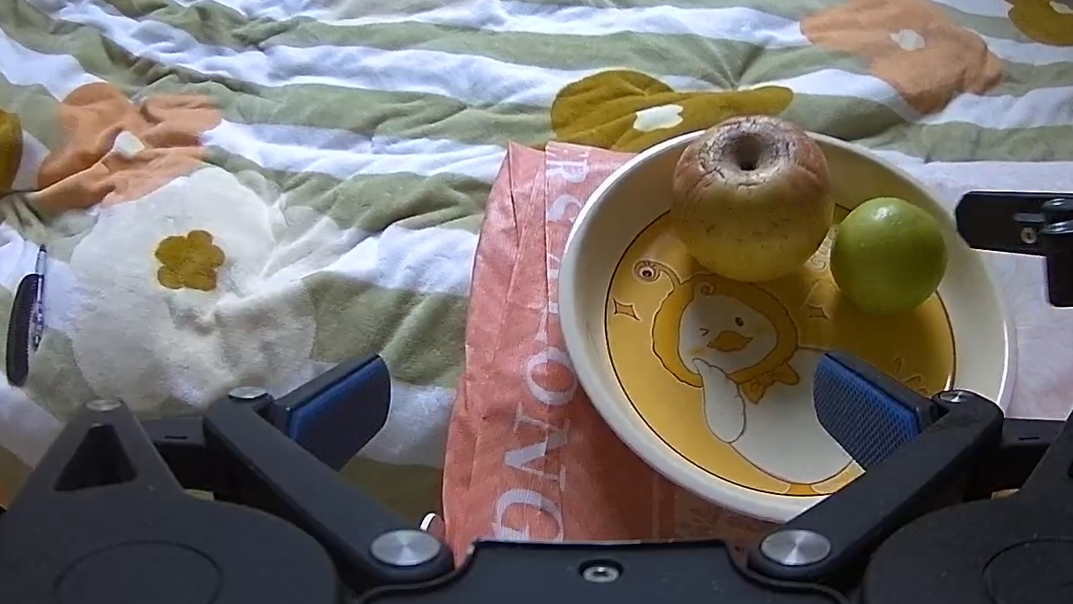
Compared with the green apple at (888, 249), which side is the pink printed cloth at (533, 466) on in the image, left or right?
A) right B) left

B) left

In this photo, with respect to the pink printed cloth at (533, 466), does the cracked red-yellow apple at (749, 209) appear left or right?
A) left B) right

B) right

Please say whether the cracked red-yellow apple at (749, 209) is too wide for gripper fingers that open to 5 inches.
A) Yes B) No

B) No

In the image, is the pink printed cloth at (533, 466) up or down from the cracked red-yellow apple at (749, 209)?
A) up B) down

B) down

